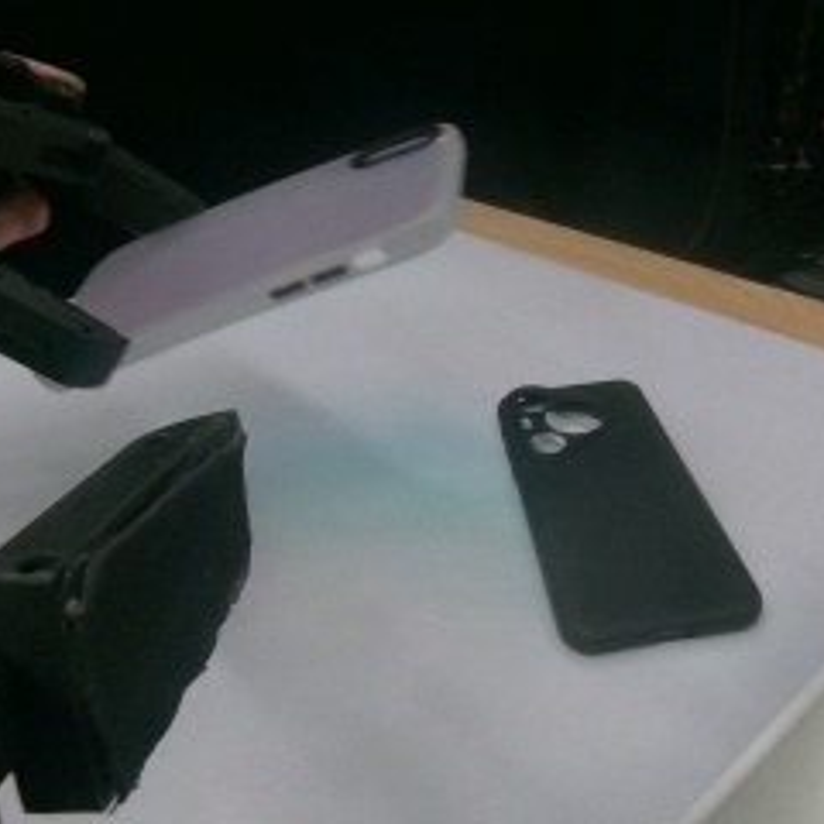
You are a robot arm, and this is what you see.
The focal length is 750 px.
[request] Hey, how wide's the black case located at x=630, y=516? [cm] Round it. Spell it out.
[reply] Eight centimetres.
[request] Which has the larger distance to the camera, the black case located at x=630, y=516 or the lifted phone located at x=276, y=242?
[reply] The black case.
